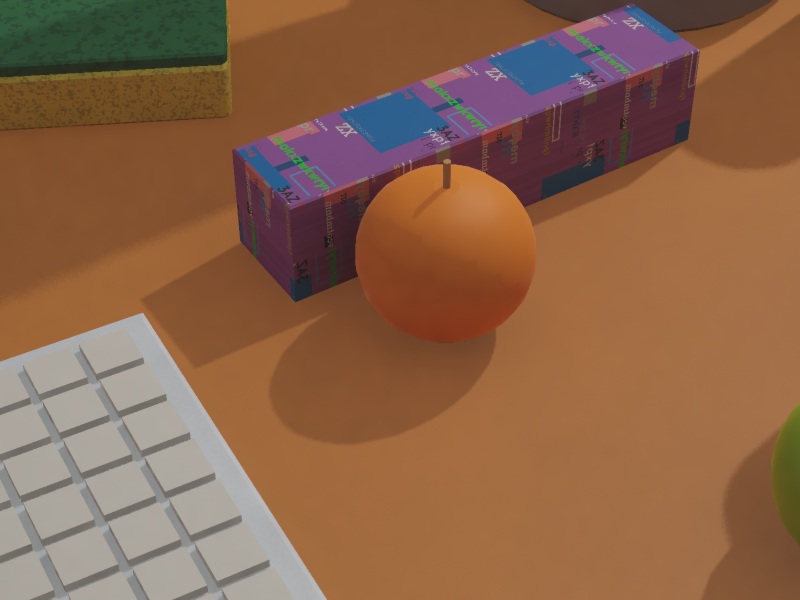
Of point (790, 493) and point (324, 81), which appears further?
point (324, 81)

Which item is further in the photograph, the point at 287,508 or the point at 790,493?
the point at 287,508

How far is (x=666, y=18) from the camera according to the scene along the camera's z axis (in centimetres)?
69.0

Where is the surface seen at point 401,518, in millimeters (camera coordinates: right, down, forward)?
(0, 66, 495)

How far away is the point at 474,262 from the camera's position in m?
0.517

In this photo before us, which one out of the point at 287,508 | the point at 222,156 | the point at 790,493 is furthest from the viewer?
the point at 222,156

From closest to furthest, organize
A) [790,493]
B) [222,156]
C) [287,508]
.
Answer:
[790,493]
[287,508]
[222,156]

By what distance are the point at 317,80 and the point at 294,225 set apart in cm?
14.3

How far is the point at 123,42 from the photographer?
637mm

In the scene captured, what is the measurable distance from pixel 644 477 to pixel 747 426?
0.137ft

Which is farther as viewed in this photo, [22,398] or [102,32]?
[102,32]

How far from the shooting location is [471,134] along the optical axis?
571 millimetres

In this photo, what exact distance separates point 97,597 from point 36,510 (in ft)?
0.127

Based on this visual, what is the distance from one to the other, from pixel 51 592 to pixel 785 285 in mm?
276

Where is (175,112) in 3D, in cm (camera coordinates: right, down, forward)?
(-8.9, -7.4, 64.7)

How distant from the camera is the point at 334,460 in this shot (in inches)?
20.19

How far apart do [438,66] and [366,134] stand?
0.119 meters

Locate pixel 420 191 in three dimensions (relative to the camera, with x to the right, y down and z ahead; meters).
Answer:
(0.007, -0.035, 0.527)

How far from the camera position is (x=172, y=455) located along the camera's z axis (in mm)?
491

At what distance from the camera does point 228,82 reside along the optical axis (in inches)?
25.30

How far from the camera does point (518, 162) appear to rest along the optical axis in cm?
59.1

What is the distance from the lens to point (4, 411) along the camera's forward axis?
509mm

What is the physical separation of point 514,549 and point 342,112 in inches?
7.06
